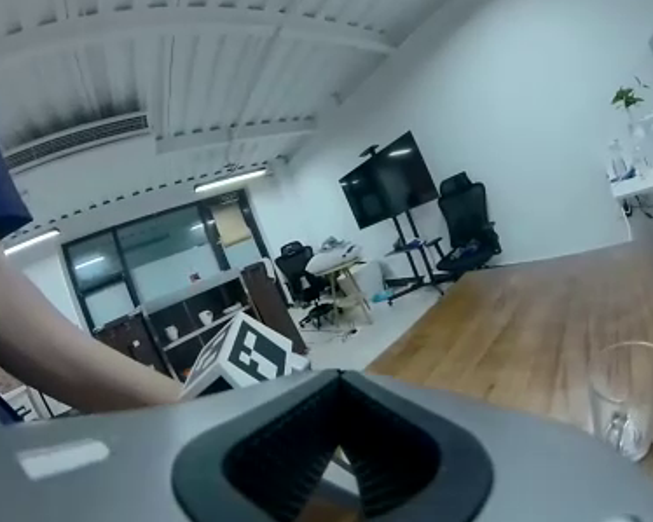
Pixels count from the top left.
Prompt: How far away from the viewer does the spot at pixel [467, 177] sit? (in metres) Leave out the unit.
Response: 2.29

Prompt: What's the length of the vector from the spot at pixel [412, 238] to the spot at pixel [206, 105]? (in metres) Leave out the unit.
Response: 2.90

Prompt: Could you estimate how far the spot at pixel [395, 107] is from the camera? (in metres) Leave out the unit.
Response: 2.64

Prompt: distance camera the spot at pixel [384, 4]
(in metres) Leave out the unit.
Response: 1.85

